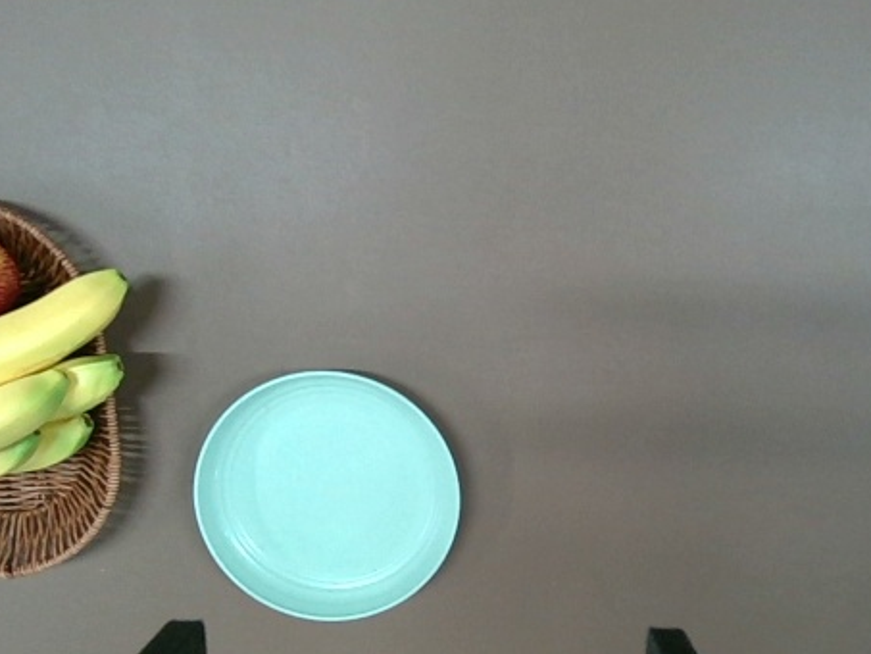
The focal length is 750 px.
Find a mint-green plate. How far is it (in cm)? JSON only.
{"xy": [325, 476], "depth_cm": 57.5}
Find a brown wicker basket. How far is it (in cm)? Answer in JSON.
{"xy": [14, 524], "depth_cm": 57.2}
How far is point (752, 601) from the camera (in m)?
0.612
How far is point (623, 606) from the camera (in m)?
0.611
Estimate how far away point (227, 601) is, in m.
0.603
